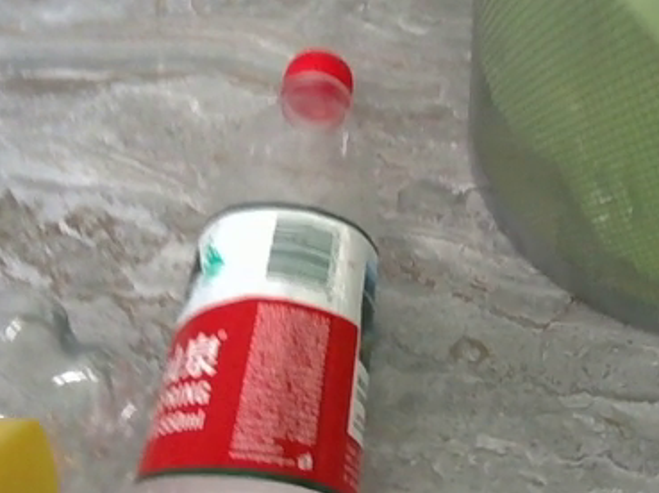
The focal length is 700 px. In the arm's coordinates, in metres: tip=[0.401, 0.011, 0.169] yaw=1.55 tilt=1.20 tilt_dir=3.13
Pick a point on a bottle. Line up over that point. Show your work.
Bottle: pixel (245, 490)
Spot straight below the gripper: below the picture
Offset right in the picture: about -0.039 m
Offset up in the picture: about 0.027 m
Picture right, in the arm's axes = (cos(yaw), sin(yaw)) = (cos(1.55), sin(1.55)) = (0.021, 1.000)
Picture up, in the arm's axes = (-sin(yaw), cos(yaw)) = (-1.000, 0.021)
Move = offset right * picture right + offset up * picture up = -0.039 * (0.021, 1.000) + 0.027 * (-1.000, 0.021) = (-0.028, -0.038) m
New position = tip + move = (0.401, 0.011) + (-0.028, -0.038) = (0.373, -0.027) m
Distance to move = sqrt((-0.028)^2 + (-0.038)^2) = 0.047 m
Lined up to begin with (within 0.02 m)? 0.047 >= 0.02, so no
